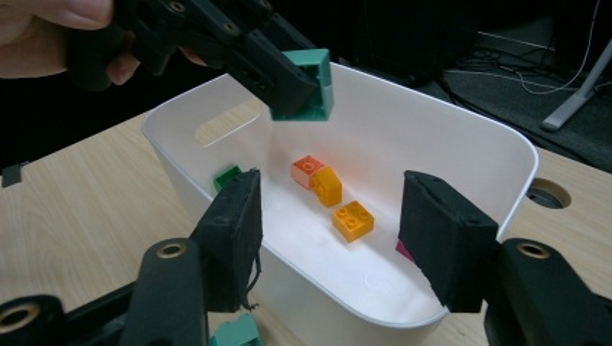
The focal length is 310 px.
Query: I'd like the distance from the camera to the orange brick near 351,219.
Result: 32.0 centimetres
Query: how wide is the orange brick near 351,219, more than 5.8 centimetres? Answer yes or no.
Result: no
